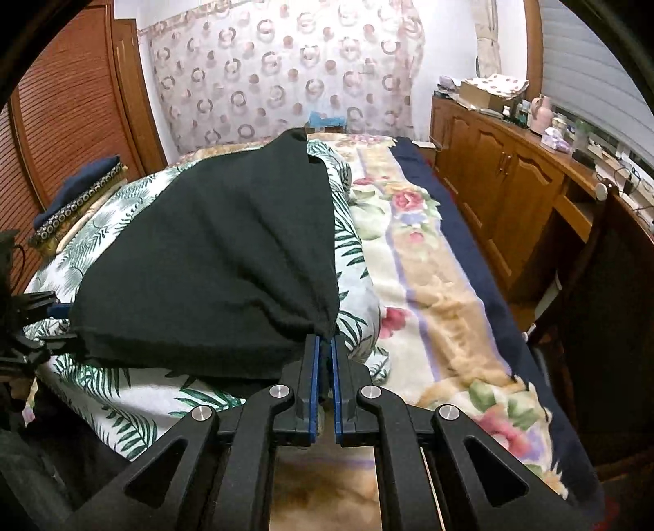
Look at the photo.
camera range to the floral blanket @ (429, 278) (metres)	0.544
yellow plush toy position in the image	yellow plush toy not visible
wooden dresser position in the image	(511, 176)
